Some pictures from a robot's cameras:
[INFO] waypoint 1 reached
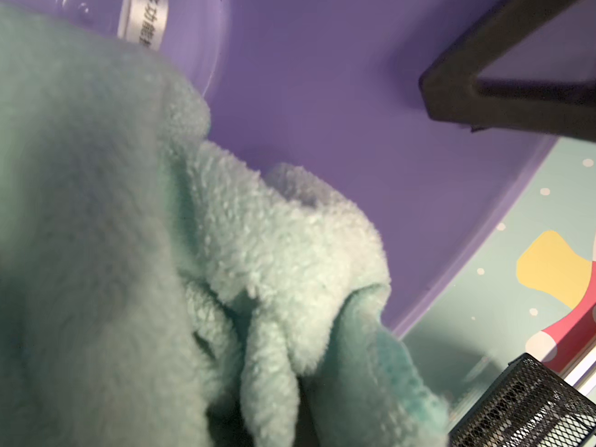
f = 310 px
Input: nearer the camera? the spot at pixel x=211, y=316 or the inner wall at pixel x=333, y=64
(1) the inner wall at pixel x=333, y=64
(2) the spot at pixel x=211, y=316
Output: 2
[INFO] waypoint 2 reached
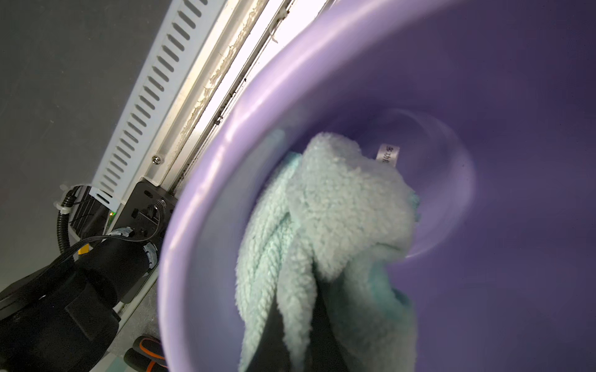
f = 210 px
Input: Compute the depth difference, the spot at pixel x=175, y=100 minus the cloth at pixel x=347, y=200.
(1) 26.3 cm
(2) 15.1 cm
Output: 2
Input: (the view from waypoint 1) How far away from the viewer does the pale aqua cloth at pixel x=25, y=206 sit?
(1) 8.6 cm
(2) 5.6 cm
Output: 2
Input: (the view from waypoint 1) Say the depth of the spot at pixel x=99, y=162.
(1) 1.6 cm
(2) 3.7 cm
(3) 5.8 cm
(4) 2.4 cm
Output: 3
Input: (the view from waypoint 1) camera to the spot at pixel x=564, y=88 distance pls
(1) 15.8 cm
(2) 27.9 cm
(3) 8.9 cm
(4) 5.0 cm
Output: 3
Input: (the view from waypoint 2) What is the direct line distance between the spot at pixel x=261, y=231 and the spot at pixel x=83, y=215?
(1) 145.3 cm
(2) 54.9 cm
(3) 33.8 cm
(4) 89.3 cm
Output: 3
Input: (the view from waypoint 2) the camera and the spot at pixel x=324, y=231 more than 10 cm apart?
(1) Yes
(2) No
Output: 2
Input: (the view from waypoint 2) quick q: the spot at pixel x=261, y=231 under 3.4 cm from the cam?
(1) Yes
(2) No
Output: 2
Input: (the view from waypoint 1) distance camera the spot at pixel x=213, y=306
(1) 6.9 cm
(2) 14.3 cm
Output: 1
